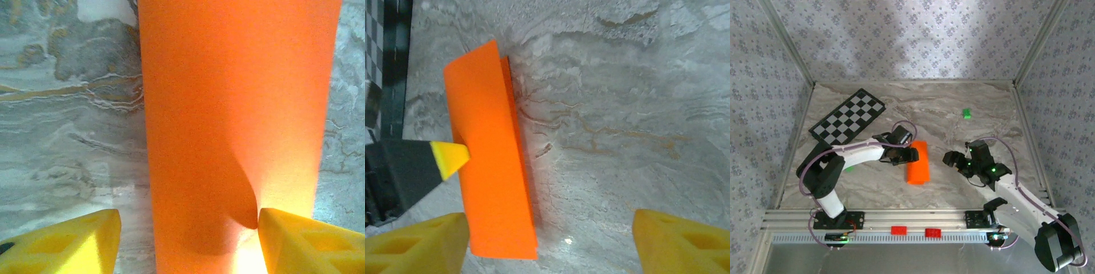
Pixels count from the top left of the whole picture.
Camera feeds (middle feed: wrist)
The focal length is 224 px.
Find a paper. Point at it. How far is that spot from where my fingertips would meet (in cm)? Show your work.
Where the fingertips would meet: at (550, 221), depth: about 9.3 cm
Paper: at (487, 153), depth: about 21.0 cm
Forward = object depth - fingertip depth = 21.0 - 9.3 = 11.7 cm
Right of the fingertips: about -5.8 cm
Down from the fingertips: about -2.0 cm
Straight-line distance = sqrt(forward^2 + right^2 + down^2) = sqrt(11.7^2 + (-5.8)^2 + (-2.0)^2) = 13.2 cm
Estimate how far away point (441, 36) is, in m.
0.319
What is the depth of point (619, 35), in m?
0.146
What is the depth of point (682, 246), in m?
0.062
